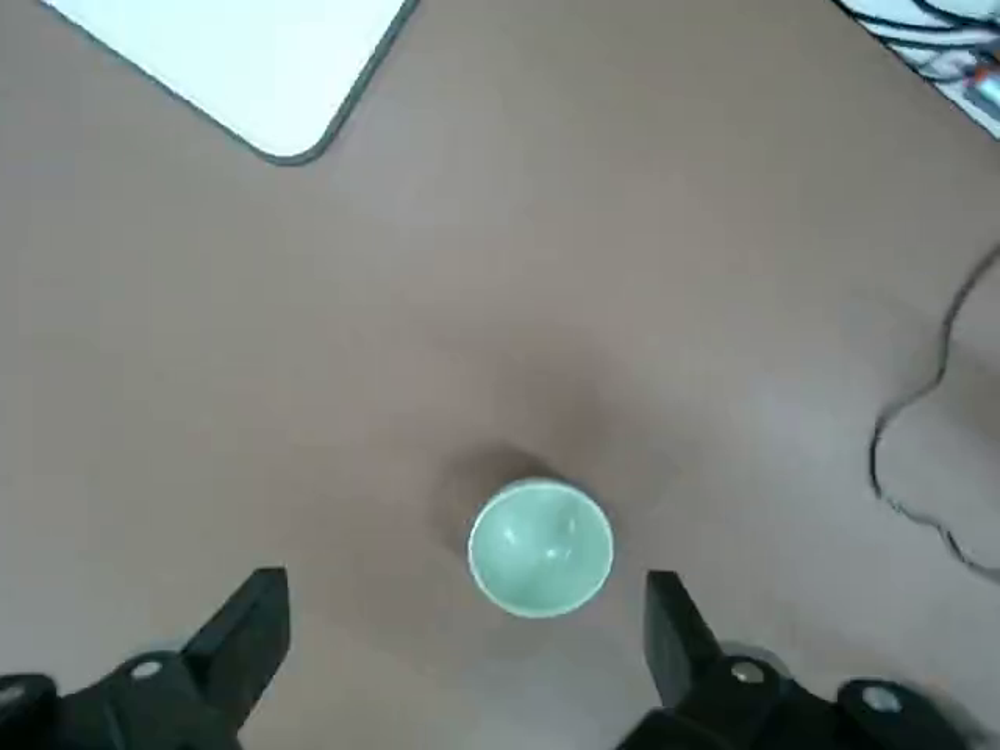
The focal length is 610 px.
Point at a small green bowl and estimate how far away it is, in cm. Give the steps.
Pixel: (542, 549)
Endpoints: (467, 548), (613, 548)
Span in the image = 613 - 467 = 146 px
True span ~ 12.3 cm
Depth = focal length * true span / span in the image = 610 * 12.3 / 146 = 51.4 cm
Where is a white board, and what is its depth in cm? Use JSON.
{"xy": [252, 55], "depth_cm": 46.6}
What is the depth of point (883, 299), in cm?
51.9
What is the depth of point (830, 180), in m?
0.499
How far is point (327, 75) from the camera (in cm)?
47.0
